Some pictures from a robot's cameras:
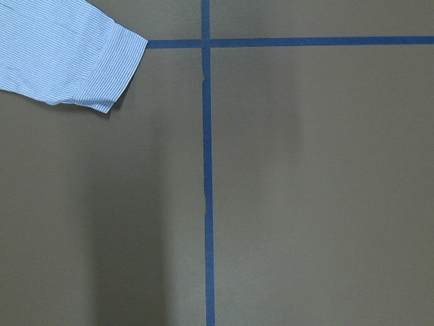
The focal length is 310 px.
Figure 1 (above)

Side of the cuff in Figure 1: left.
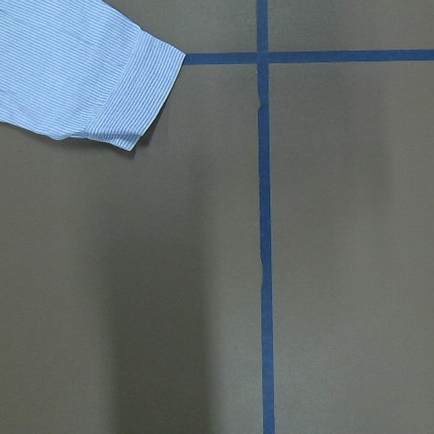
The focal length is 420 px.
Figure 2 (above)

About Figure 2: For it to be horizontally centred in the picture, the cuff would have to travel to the right.
